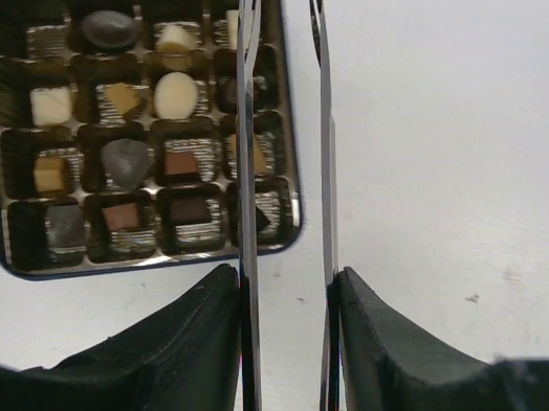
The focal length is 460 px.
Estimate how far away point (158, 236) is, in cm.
29.2
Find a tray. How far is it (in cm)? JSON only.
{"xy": [31, 2], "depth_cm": 27.4}
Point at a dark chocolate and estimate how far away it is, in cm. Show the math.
Position in the image: (109, 28)
Endpoints: (81, 30), (136, 30)
Size in the image = 136 - 81 = 55 px
Real size ~ 3.4 cm
Distance = focal length * real size / size in the image = 460 * 3.4 / 55 = 28.4 cm
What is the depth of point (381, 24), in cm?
35.7
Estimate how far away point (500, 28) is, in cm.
37.4
